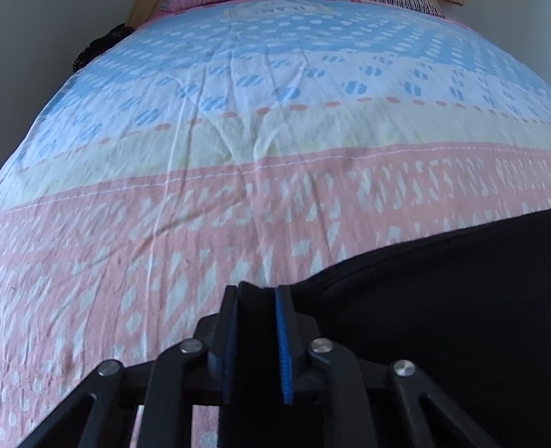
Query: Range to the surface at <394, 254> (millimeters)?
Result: The surface at <394, 254> sits about 126mm away.
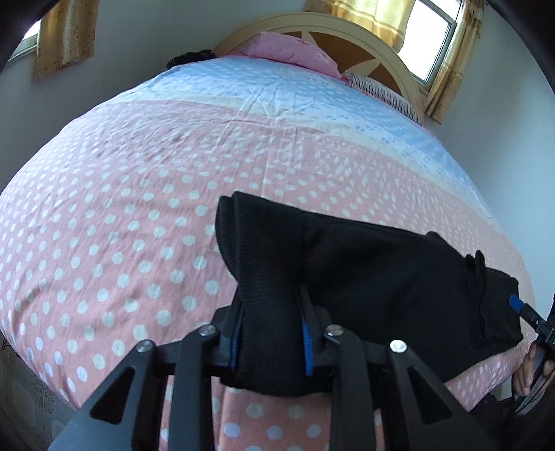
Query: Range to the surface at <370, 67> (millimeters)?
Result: The surface at <370, 67> sits about 1186mm away.
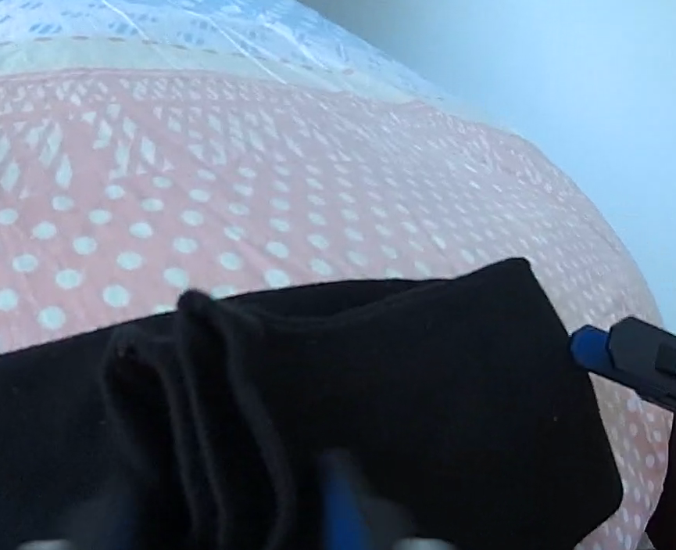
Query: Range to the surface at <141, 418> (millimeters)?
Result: The surface at <141, 418> sits about 104mm away.
